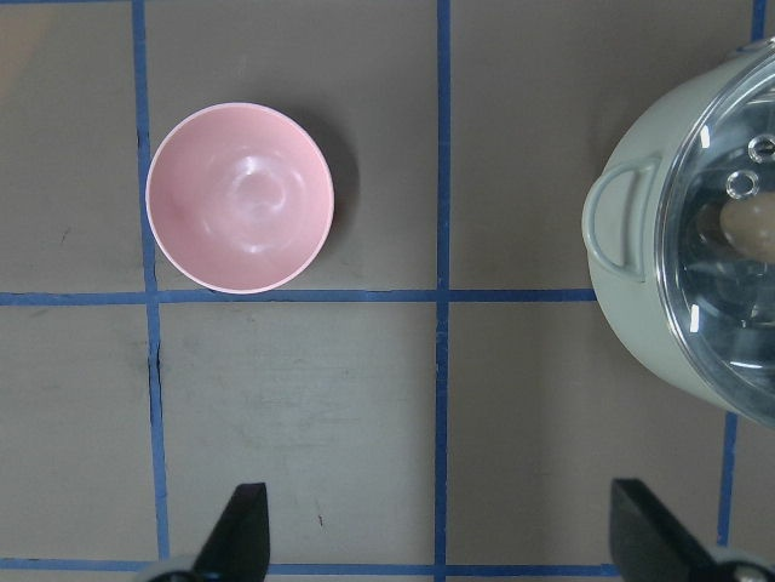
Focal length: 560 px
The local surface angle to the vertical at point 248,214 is 88 degrees.
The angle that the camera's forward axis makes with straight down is 6 degrees.
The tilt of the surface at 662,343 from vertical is 5 degrees.
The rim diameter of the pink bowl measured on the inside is 12.5 cm.
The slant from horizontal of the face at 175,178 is 65 degrees.
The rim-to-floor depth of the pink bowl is 4.7 cm.
